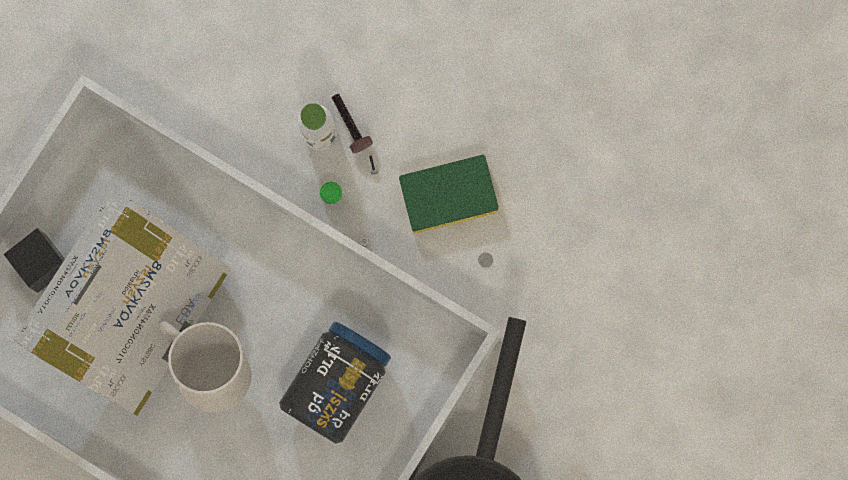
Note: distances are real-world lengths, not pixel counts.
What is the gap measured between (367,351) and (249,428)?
19.1 centimetres

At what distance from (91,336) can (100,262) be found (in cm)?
9.0

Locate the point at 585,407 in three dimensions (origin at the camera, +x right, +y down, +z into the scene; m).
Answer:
(0.196, 0.204, 2.557)

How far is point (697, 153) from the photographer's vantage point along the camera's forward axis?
2.60 meters

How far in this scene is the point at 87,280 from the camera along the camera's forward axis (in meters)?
2.43

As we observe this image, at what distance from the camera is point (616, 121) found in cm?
261.1

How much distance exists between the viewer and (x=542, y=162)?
2606 mm

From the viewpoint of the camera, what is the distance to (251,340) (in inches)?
101.66

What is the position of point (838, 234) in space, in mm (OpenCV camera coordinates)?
(508, -7, 2578)

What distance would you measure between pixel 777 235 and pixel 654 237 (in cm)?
15.1

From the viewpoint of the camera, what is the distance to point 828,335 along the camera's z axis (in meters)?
2.56

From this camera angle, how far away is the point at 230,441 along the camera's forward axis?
8.412 ft

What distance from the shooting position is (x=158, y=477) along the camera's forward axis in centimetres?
256.1

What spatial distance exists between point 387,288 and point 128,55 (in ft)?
1.45
